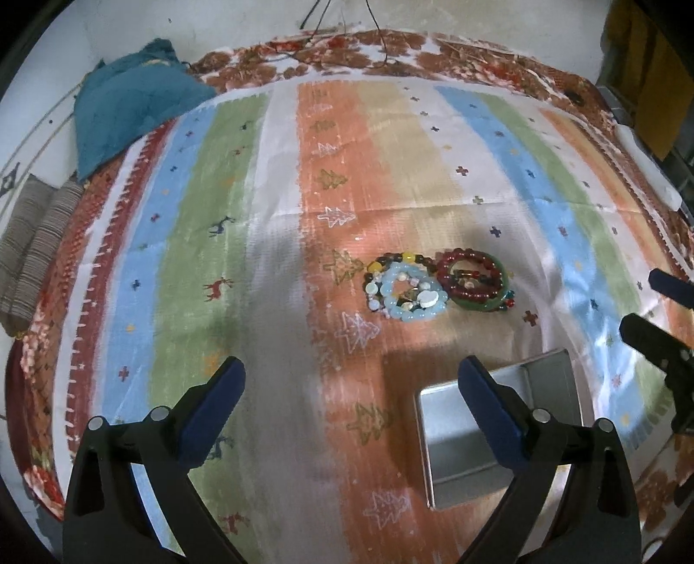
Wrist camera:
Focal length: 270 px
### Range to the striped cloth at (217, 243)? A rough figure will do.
Depth: 28 cm.

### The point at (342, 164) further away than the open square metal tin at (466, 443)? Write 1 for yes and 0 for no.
1

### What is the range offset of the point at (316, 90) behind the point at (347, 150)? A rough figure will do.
Something like 9 cm.

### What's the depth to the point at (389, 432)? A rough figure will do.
Roughly 20 cm from the viewpoint.

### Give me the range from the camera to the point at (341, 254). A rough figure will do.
The camera is 27 cm from the point at (341, 254).

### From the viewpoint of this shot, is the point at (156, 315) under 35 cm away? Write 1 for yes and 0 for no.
1

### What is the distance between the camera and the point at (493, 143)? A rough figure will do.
38 cm.

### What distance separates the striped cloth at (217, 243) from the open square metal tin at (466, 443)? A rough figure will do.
Somewhere around 33 cm.

